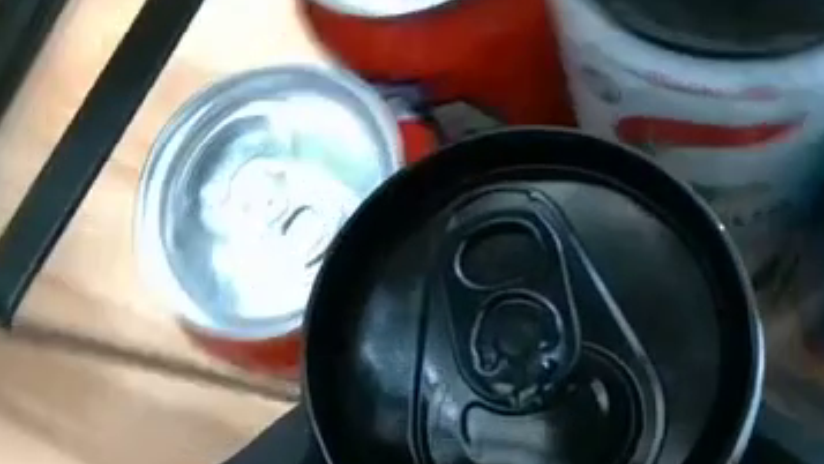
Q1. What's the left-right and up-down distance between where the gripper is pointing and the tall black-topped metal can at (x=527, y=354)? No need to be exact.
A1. left: 0.01 m, up: 0.02 m

